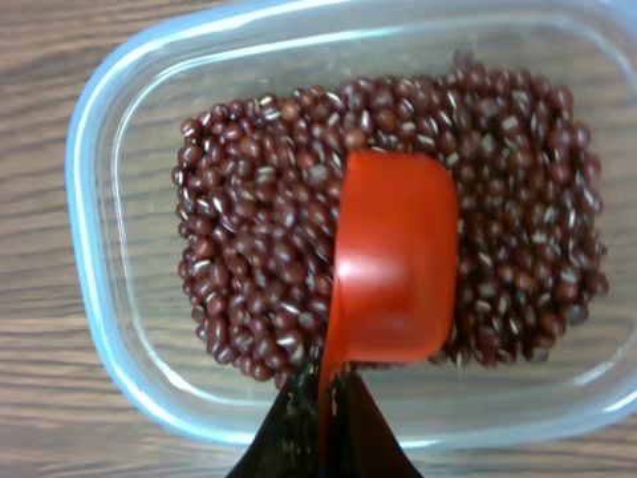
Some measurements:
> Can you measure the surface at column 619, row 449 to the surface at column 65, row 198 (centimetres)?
around 26.3cm
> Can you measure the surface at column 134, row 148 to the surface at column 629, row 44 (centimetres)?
around 20.2cm
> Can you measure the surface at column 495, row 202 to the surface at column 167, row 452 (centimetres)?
around 18.3cm
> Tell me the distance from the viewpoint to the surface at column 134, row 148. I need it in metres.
around 0.189m
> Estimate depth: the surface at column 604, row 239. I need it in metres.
around 0.164m
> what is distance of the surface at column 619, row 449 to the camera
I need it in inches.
around 6.8in
